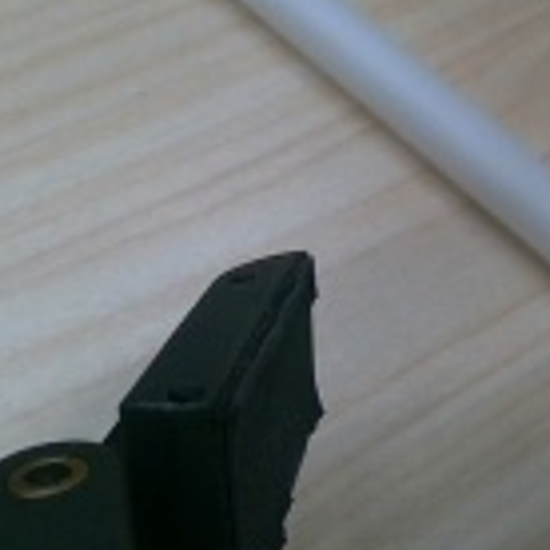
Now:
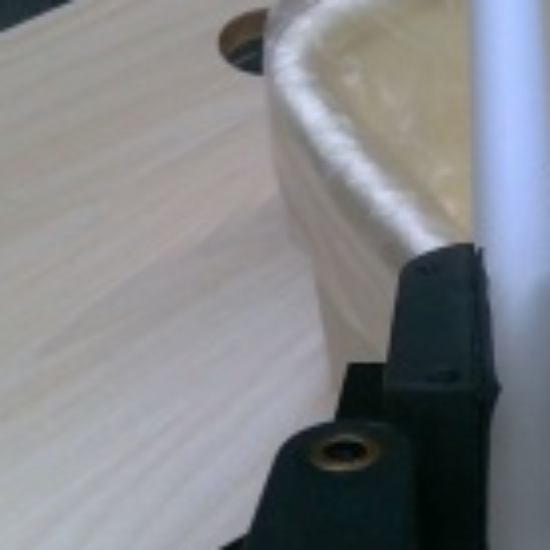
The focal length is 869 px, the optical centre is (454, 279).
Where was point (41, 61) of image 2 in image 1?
out of view
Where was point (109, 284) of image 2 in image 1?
out of view
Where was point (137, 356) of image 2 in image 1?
out of view
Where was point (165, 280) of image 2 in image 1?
out of view
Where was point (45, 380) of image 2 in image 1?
out of view
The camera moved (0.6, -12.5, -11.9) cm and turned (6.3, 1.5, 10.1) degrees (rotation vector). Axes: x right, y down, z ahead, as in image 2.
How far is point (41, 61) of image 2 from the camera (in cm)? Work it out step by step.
Match in image 1: out of view, so can't triangulate
Depth ≈ 40.5 cm
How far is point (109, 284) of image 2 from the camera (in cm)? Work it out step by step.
Match in image 1: out of view, so can't triangulate
Depth ≈ 33.8 cm
